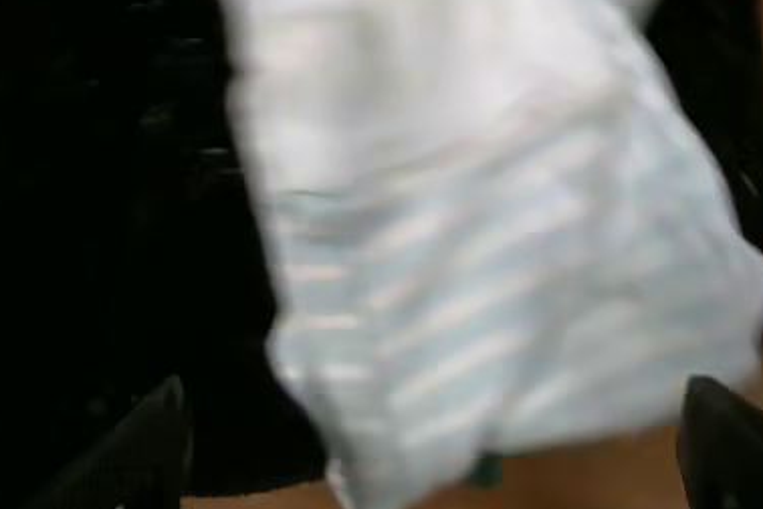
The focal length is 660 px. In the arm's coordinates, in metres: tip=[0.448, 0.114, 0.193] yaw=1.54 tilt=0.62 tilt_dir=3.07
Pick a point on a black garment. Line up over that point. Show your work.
Black garment: at (27, 253)
Spot straight below the gripper: (427, 367)
Offset right in the picture: about -0.098 m
Offset up in the picture: about 0.024 m
Picture right, in the arm's axes = (cos(yaw), sin(yaw)) = (cos(1.54), sin(1.54)) = (0.031, 1.000)
Picture up, in the arm's axes = (-sin(yaw), cos(yaw)) = (-1.000, 0.031)
Move = offset right * picture right + offset up * picture up = -0.098 * (0.031, 1.000) + 0.024 * (-1.000, 0.031) = (-0.027, -0.097) m
Goal = tip + move = (0.448, 0.114) + (-0.027, -0.097) = (0.421, 0.017) m
Length of the move = sqrt((-0.027)^2 + (-0.097)^2) = 0.101 m
Lined up to begin with (within 0.02 m)? 0.101 >= 0.02, so no
